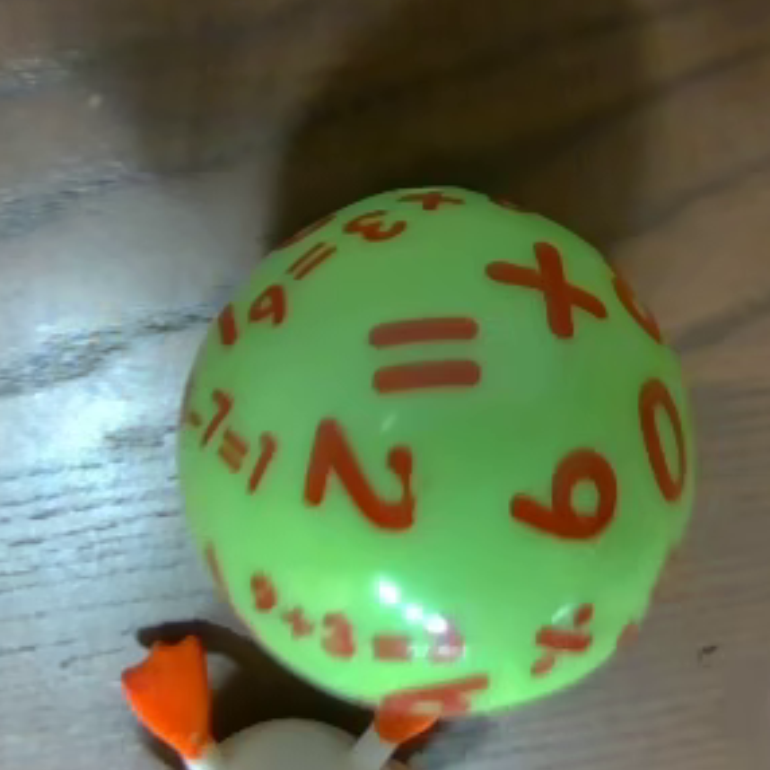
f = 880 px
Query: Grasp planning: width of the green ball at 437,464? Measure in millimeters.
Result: about 57 millimeters
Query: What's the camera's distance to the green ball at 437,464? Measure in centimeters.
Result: about 8.5 centimeters
